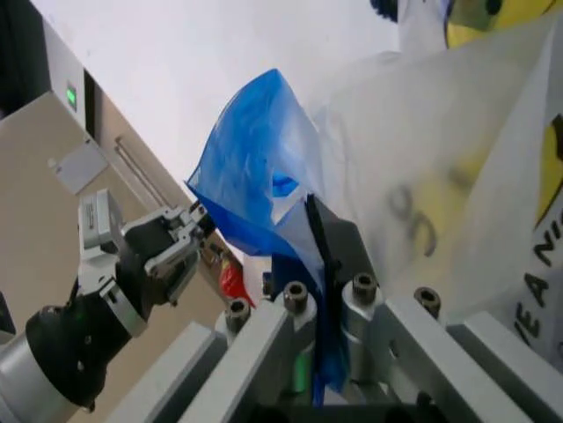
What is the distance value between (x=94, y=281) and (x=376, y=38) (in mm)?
423

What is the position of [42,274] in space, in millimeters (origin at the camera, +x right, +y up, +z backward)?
(-1359, -265, -1631)

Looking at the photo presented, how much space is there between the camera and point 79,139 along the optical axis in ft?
6.354

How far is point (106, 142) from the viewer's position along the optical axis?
10.904ft

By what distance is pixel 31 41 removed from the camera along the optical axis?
291.0cm

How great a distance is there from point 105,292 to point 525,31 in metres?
0.434

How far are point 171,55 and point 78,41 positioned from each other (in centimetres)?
35.9

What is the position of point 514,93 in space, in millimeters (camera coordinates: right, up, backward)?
(253, 96, -300)

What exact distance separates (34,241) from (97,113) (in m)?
1.870

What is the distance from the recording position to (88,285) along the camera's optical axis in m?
0.234

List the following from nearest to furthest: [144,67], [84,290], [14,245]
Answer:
1. [84,290]
2. [144,67]
3. [14,245]

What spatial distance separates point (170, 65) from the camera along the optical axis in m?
0.653

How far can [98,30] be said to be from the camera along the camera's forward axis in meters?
0.718

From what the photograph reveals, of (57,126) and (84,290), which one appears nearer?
(84,290)

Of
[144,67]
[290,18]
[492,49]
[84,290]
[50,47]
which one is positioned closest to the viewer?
[84,290]

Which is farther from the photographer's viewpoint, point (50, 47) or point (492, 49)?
point (50, 47)

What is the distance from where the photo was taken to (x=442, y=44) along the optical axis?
12.50 inches

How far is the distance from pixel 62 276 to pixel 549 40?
213.0 centimetres

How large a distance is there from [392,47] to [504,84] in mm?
155

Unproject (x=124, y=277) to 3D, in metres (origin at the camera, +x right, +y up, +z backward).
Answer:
(-0.131, -0.041, -0.243)

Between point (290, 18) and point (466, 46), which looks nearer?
point (466, 46)

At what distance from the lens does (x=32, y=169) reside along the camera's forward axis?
1739mm

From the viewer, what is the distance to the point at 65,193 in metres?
1.802
